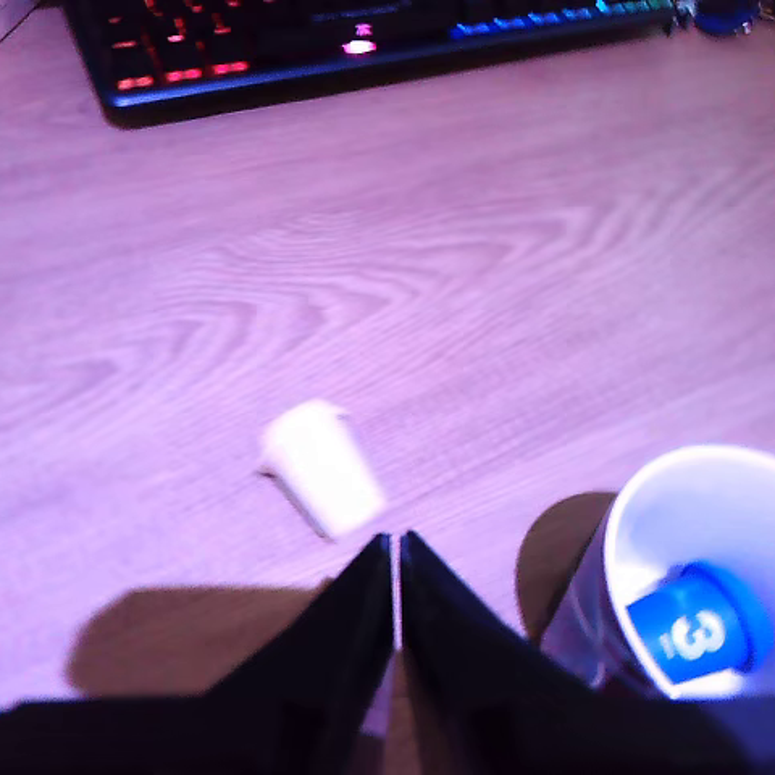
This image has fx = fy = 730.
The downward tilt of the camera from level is 56°.
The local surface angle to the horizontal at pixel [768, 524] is 80°.
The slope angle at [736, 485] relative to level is 79°.
